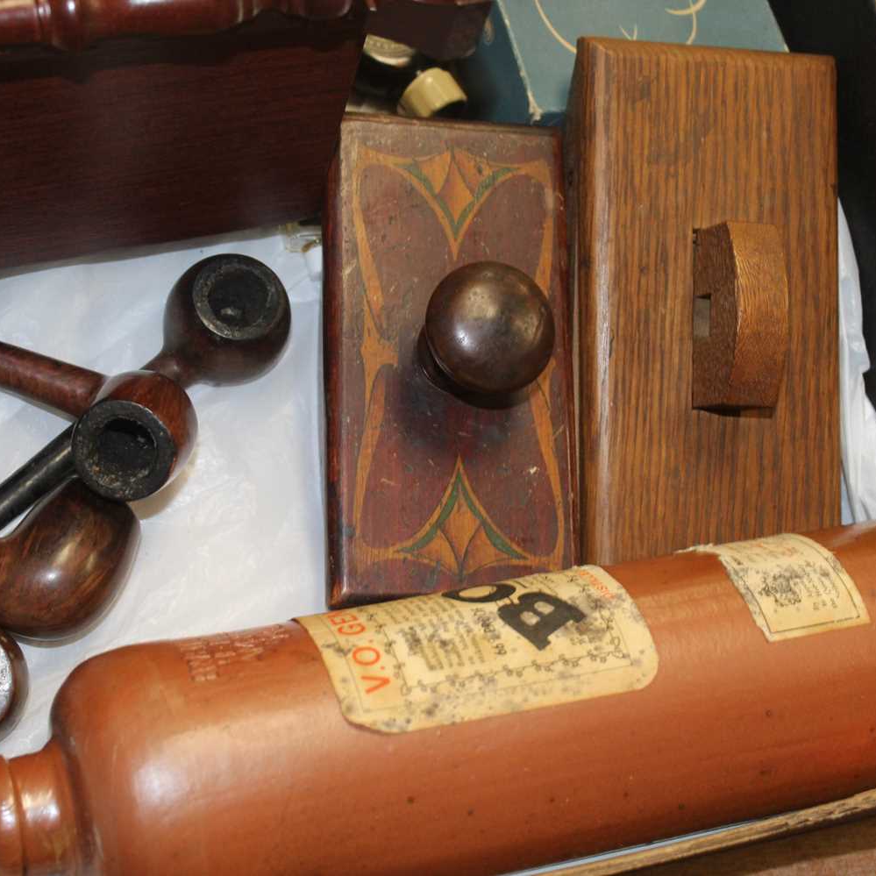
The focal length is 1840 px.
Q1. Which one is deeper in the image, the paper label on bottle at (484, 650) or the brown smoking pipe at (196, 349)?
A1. the brown smoking pipe

